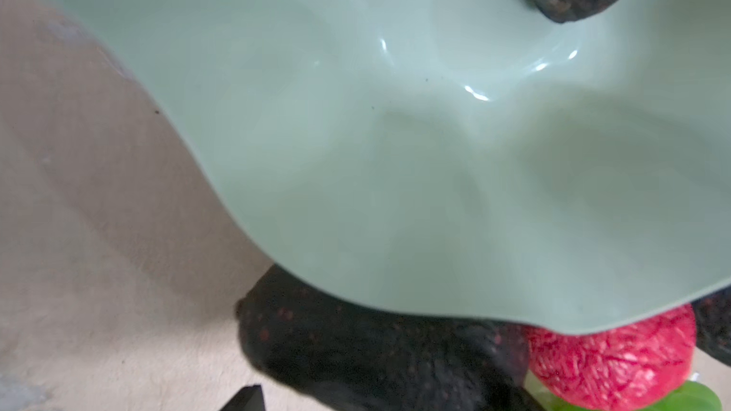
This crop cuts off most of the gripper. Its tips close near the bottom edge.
The depth of the fruit bowl at x=467, y=158 is 107 mm.
From the fingertips, the distance to the dark bumpy avocado at x=422, y=375 comes to 18 mm.
Straight-line range from the fingertips to the red fruit at x=614, y=371: 75 mm.
To grasp the fruit bowl at x=467, y=158, the jaws have to slide right.
Seen from the hand camera, aiming at the fruit bowl at x=467, y=158 calls for a shift up.
